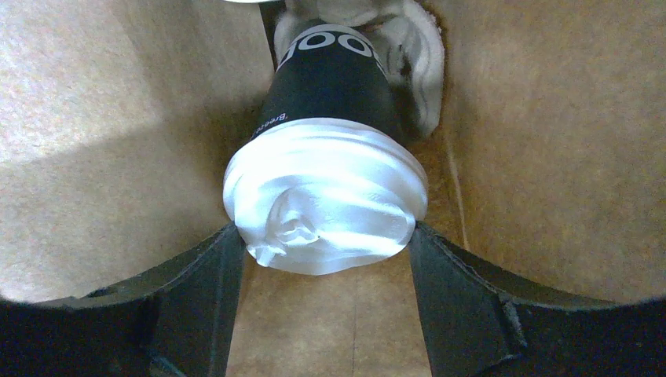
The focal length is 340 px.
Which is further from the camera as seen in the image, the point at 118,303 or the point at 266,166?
the point at 266,166

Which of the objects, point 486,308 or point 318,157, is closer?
point 486,308

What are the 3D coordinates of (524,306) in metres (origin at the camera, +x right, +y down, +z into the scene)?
(0.035, 0.021, 0.060)

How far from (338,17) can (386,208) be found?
0.151 meters

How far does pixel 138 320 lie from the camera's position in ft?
0.210

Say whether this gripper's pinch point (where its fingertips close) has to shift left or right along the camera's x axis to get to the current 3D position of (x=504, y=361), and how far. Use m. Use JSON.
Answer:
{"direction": "right", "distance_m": 0.036}

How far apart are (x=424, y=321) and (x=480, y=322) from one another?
49mm

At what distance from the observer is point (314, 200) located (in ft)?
0.425

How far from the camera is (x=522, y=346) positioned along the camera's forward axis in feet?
0.201

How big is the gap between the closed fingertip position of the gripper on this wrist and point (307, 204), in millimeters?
23

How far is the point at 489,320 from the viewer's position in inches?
2.88

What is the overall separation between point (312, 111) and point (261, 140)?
0.085 ft

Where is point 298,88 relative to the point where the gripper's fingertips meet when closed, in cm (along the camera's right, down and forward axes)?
(-1.3, -6.3, 0.7)

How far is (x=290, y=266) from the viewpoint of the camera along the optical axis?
5.95 inches

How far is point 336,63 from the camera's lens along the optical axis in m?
0.171

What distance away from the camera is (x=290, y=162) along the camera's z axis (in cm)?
12.3

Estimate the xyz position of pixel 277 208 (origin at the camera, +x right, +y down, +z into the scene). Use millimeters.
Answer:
(-21, 7, 132)

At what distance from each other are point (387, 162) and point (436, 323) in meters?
0.057

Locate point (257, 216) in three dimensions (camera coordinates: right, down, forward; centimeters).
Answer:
(-2.9, 1.1, 13.4)

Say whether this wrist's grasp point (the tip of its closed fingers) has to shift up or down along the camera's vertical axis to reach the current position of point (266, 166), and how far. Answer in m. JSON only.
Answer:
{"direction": "up", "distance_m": 0.025}

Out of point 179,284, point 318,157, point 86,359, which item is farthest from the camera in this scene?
point 318,157

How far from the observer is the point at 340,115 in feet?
0.456

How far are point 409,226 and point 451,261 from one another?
0.135 feet

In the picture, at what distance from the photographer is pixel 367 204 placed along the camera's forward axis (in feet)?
0.427

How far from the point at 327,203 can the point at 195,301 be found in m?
0.058

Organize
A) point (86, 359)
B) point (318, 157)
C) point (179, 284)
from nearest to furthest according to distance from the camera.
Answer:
point (86, 359)
point (179, 284)
point (318, 157)
